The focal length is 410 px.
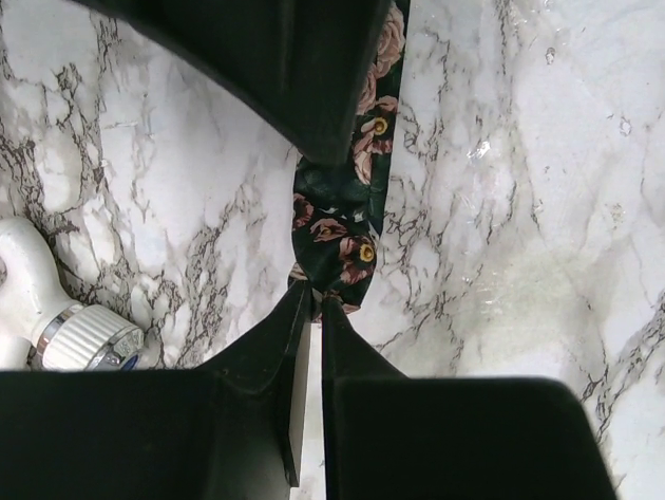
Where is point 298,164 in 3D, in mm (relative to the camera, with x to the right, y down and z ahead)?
(-15, -37, 180)

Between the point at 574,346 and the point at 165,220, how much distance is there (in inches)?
8.27

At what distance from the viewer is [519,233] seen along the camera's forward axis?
7.35 inches

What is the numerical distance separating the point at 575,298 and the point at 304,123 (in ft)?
0.505

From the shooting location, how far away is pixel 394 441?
0.036m

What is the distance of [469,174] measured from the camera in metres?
0.181

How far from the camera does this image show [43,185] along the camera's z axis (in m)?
0.198

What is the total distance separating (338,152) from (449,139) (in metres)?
0.060

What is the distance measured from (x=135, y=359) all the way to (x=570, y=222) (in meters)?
0.217

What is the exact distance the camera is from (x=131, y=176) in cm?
19.3

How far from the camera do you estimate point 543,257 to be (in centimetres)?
18.9

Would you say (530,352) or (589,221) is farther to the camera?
(530,352)

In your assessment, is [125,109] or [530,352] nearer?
[125,109]

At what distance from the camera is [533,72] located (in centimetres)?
16.6

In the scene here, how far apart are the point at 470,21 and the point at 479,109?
0.034m

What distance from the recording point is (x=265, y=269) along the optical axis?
0.202 metres

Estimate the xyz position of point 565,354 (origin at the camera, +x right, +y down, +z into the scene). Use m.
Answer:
(0.117, 0.052, 0.204)

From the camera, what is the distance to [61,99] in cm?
18.5

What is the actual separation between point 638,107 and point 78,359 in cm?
26.1

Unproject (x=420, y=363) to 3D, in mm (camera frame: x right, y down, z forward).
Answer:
(45, 58, 212)

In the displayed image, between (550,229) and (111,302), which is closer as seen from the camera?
(550,229)
